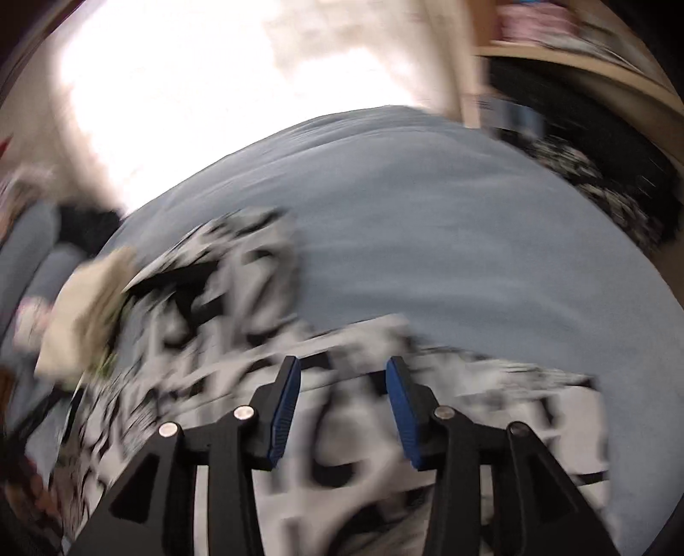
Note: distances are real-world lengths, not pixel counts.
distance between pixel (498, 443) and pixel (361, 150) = 58.2 centimeters
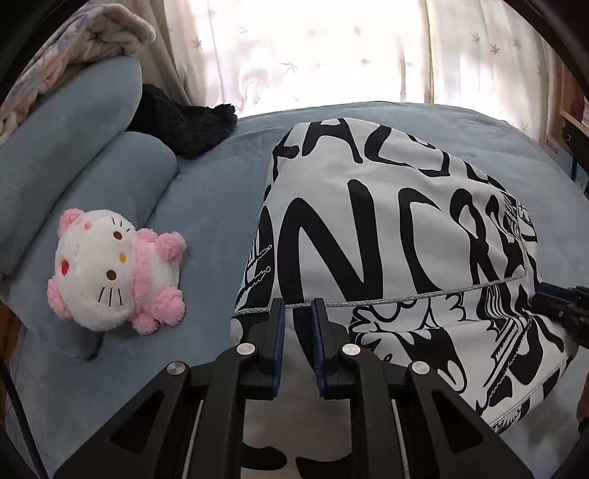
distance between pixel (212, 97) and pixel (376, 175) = 108.3 centimeters
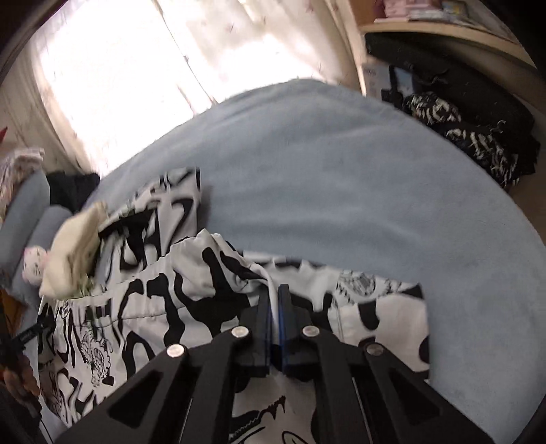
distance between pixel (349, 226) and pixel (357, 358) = 18.9 centimeters
